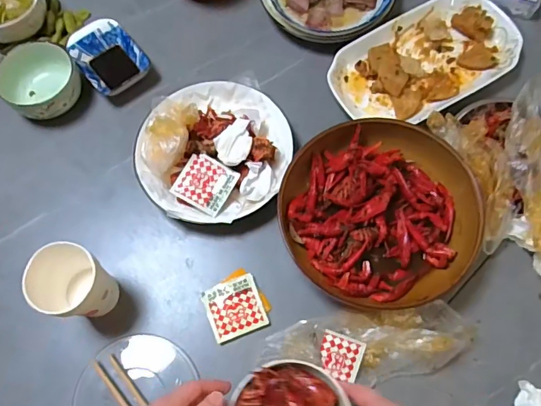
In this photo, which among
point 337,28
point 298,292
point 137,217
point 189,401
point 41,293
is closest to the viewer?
point 189,401

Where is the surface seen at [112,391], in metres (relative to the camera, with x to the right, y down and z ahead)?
(-0.180, 0.215, 0.523)

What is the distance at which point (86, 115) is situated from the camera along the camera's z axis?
2.205ft

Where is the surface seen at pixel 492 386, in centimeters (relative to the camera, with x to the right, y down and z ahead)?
(25.5, 21.1, 52.2)

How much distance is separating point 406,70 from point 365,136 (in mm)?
133

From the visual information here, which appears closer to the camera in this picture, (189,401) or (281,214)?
(189,401)

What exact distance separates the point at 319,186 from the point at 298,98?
0.459ft

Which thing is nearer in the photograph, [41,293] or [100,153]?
[41,293]

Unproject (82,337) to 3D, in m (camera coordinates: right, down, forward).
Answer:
(-0.227, 0.163, 0.558)

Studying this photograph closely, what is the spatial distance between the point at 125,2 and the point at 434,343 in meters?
0.67

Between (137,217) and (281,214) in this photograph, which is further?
(137,217)

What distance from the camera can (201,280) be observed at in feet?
1.89

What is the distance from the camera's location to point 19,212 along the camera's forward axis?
628 mm

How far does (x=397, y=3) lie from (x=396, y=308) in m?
0.48

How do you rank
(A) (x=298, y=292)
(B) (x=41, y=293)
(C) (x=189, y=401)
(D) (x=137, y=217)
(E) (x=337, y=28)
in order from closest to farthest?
(C) (x=189, y=401), (B) (x=41, y=293), (A) (x=298, y=292), (D) (x=137, y=217), (E) (x=337, y=28)

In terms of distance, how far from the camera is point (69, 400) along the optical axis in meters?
0.53

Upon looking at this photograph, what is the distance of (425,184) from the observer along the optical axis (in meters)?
0.57

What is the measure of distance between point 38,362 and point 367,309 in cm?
39.7

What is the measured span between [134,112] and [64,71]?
117mm

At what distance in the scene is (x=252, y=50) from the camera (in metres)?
0.69

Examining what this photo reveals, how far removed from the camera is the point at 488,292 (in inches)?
21.92

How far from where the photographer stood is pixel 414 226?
545 millimetres

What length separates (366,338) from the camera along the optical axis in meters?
0.51
